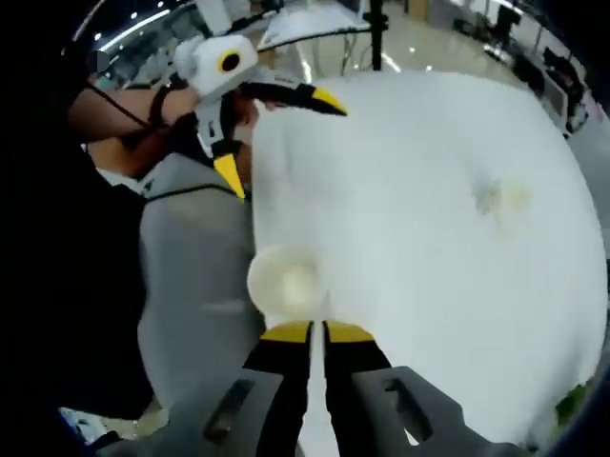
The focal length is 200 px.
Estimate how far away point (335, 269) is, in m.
0.281
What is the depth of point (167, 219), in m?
0.222
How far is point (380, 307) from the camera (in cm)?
25.3
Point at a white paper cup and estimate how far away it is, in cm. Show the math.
Location: (284, 288)
Edges: (283, 316), (287, 244)
Apparent span = sqrt((287 - 283)^2 + (316 - 244)^2) = 72 px
Real span ≈ 6.8 cm
Distance from the camera = focal length * real span / apparent span = 200 * 6.8 / 72 = 18.9 cm
